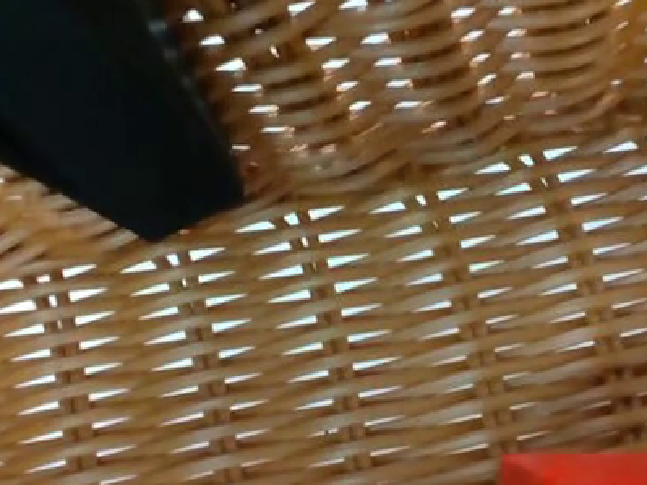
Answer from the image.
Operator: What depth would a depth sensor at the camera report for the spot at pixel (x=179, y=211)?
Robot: The spot at pixel (x=179, y=211) has a depth from the camera of 17.9cm.
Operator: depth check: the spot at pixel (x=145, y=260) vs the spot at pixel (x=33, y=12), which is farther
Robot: Comparing how far the spot at pixel (x=145, y=260) and the spot at pixel (x=33, y=12) are from the camera, the farther is the spot at pixel (x=145, y=260).
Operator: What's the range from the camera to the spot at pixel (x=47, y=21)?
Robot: The camera is separated from the spot at pixel (x=47, y=21) by 13.6cm.
